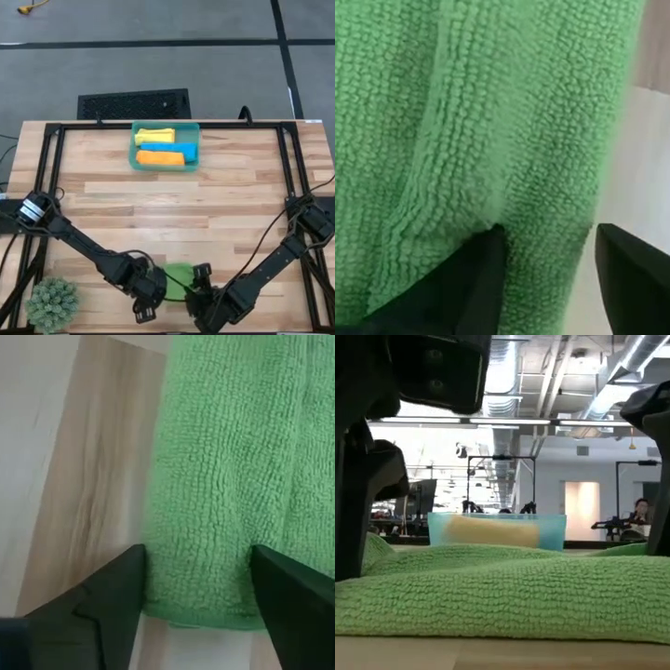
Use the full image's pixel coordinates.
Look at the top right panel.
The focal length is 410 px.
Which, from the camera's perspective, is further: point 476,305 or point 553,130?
point 553,130

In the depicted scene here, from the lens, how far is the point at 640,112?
0.12 m

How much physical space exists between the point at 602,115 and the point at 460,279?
0.196 feet

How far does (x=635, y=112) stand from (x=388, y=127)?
68 millimetres

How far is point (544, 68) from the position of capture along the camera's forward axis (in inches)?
4.10

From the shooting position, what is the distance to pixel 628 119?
0.384ft

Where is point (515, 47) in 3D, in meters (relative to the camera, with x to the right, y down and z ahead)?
(0.003, -0.029, 0.098)

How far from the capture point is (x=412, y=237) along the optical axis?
0.10m

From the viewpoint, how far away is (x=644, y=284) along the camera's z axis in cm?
7.5

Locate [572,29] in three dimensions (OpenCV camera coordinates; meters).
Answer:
(0.018, -0.035, 0.104)

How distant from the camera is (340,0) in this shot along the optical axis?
3.51 inches

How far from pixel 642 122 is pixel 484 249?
0.201ft

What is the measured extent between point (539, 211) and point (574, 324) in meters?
0.04

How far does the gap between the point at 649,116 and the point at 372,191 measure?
7.8cm

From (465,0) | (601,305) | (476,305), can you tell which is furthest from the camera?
(601,305)

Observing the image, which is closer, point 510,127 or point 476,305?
point 476,305

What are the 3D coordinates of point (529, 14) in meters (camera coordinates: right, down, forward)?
(0.007, -0.037, 0.100)

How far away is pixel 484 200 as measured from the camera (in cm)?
10.1

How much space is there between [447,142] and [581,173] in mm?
37

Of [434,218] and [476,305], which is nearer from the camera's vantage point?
[476,305]

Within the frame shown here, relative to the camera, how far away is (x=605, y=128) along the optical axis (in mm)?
110

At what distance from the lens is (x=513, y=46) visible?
9.8 centimetres

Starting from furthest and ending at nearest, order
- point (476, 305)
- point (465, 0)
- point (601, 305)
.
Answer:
point (601, 305) → point (465, 0) → point (476, 305)
